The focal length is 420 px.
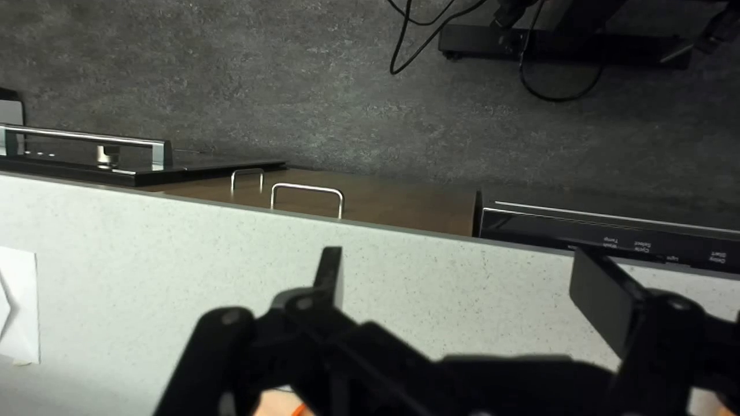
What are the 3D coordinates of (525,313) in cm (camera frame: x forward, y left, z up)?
(42.8, -15.5, -10.6)

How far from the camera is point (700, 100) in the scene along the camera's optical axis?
1.108 m

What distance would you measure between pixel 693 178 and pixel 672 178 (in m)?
0.048

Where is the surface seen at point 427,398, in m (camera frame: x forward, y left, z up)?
(0.074, -0.010, -0.033)

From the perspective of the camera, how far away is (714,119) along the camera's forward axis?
1105 millimetres

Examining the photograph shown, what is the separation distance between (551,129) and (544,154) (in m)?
0.073

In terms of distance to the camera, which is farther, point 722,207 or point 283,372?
point 722,207

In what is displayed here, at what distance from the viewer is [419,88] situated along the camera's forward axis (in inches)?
51.08

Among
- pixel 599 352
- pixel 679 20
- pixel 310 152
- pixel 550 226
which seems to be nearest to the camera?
pixel 599 352

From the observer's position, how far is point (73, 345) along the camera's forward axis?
593 millimetres

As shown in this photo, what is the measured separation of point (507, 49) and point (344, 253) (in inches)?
37.91

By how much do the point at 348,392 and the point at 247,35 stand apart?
1.540m

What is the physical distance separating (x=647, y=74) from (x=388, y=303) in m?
1.081

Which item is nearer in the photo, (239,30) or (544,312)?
(544,312)

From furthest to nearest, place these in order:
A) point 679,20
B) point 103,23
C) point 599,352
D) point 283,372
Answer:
point 103,23, point 679,20, point 599,352, point 283,372

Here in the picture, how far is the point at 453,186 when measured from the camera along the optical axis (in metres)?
1.301

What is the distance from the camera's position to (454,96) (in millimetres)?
1270

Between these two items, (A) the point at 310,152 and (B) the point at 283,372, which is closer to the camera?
(B) the point at 283,372

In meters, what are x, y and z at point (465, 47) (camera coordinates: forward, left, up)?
(1.216, -0.268, 0.463)

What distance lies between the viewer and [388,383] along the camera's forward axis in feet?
0.264

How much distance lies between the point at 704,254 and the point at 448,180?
2.927 feet

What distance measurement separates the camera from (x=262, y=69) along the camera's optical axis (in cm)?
144.0

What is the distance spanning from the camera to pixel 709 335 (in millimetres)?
109
